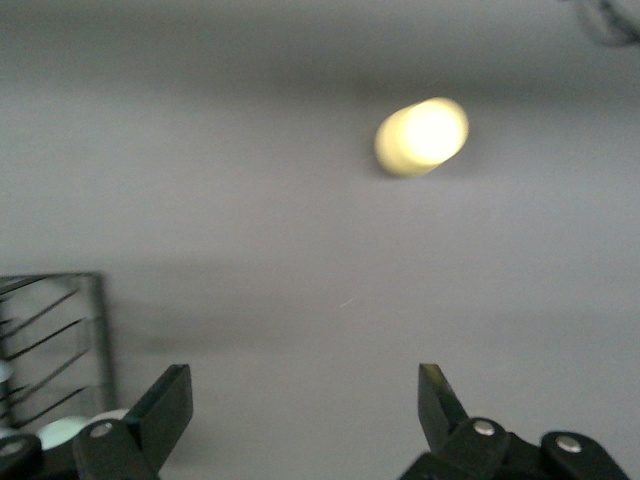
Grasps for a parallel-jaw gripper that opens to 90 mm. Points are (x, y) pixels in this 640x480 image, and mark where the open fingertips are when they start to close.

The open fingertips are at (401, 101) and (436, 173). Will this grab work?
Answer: Yes

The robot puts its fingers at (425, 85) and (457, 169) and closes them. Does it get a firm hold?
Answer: Yes

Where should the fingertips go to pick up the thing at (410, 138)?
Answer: [[403, 99], [433, 176]]

